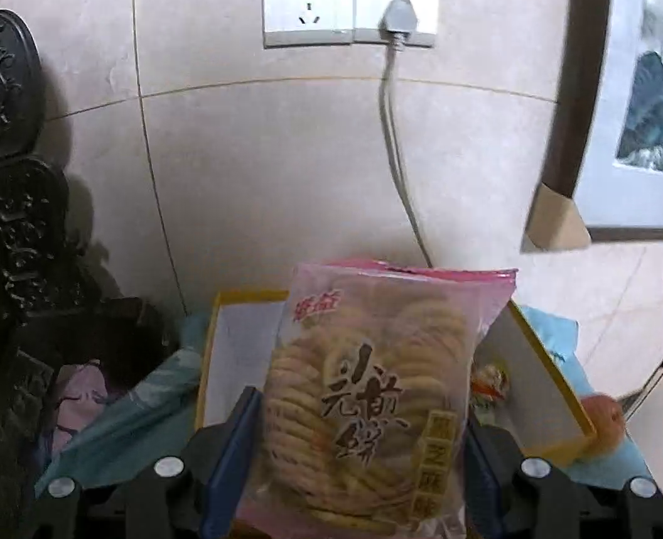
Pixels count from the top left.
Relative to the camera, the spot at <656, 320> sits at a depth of 71.1 centimetres.
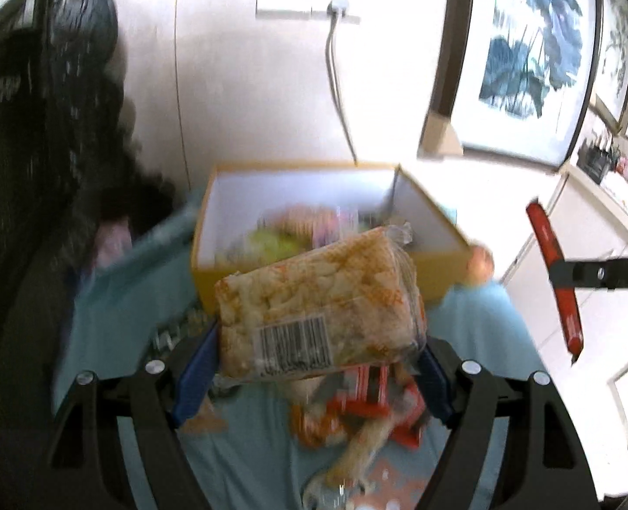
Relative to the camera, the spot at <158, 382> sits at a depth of 6.4 centimetres.
